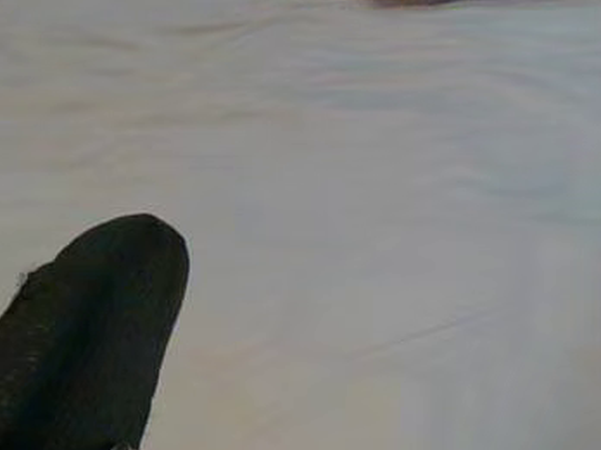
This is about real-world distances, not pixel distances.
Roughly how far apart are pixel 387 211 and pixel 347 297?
0.259 ft

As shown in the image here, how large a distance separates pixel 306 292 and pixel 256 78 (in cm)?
29.1

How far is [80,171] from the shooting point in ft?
1.821

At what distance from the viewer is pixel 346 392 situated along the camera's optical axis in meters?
0.341

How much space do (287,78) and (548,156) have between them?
9.95 inches

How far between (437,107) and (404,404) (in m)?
0.274

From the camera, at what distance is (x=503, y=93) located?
1.748ft

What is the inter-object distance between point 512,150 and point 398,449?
24.2 cm

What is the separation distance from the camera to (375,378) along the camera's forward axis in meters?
0.344

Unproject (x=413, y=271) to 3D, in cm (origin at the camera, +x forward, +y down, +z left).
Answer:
(39.8, 2.7, -6.4)

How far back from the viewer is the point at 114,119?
61.7 cm

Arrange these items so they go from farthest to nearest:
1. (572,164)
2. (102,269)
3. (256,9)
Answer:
(256,9), (572,164), (102,269)

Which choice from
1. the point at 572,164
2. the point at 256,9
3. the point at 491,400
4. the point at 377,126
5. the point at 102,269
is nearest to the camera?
the point at 102,269

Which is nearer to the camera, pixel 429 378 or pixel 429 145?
pixel 429 378

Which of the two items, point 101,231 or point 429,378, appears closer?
point 101,231

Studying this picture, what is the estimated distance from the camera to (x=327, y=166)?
1.634 feet

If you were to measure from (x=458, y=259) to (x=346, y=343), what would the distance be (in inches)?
3.38

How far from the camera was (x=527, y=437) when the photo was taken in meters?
0.308

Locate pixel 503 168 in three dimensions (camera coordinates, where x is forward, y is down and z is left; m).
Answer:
(0.459, -0.038, -0.135)

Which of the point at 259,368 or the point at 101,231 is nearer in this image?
the point at 101,231

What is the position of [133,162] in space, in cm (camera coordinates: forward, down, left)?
(55.0, -4.8, 12.7)

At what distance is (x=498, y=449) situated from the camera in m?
0.306

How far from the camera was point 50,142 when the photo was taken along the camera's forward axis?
1.973 feet
